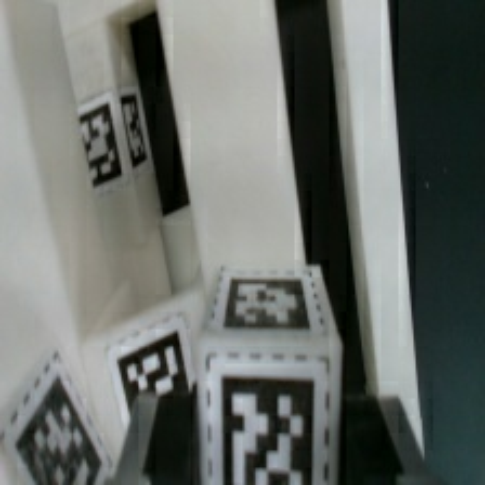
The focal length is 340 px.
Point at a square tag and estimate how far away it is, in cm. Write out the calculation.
Position in the image: (154, 360)
Opposite edges: (114, 384), (190, 353)
Size in pixels = √((190 − 114)² + (384 − 353)²) = 82 px
True size ≈ 2.6 cm
Depth = focal length × true size / size in pixels = 340 × 2.6 / 82 = 10.8 cm
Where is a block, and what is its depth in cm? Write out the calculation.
Position in the image: (50, 436)
Opposite edges: (9, 454), (88, 413)
Size in pixels = √((88 − 9)² + (454 − 413)²) = 89 px
True size ≈ 2.6 cm
Depth = focal length × true size / size in pixels = 340 × 2.6 / 89 = 9.9 cm
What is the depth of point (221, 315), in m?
0.075
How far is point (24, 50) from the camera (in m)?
0.104
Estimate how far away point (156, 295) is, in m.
0.187
